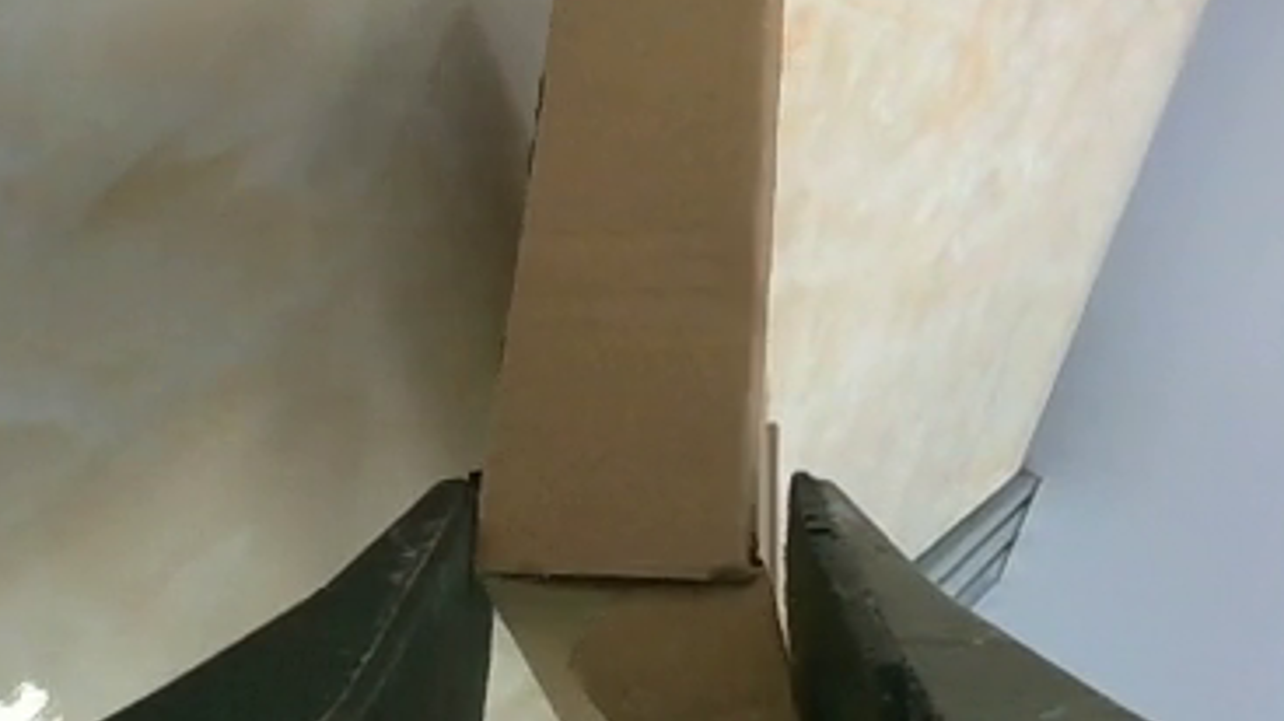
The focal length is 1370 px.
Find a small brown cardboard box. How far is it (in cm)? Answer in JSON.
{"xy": [628, 467], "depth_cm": 13.4}
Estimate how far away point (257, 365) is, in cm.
16.6
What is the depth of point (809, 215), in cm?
31.4
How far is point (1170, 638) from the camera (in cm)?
81.6
